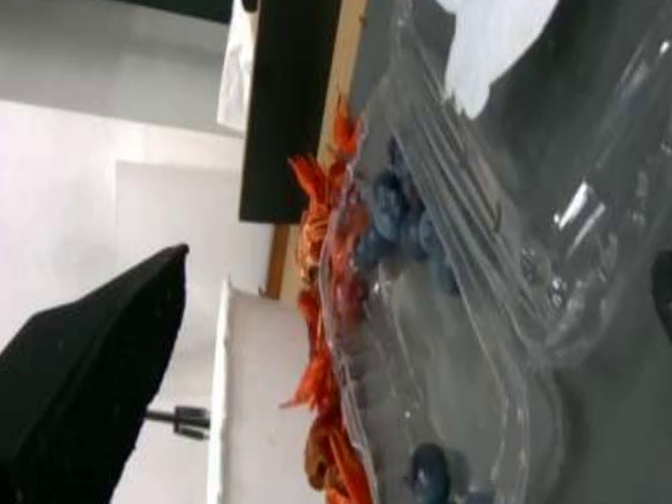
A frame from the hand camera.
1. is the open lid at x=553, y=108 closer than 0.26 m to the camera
yes
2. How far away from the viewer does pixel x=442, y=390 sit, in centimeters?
26.9 cm
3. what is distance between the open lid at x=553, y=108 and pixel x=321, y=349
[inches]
8.5 in
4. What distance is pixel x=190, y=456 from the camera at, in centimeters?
113.9 cm
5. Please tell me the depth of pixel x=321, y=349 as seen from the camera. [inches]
14.7 in
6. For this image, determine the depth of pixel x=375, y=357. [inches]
13.9 in
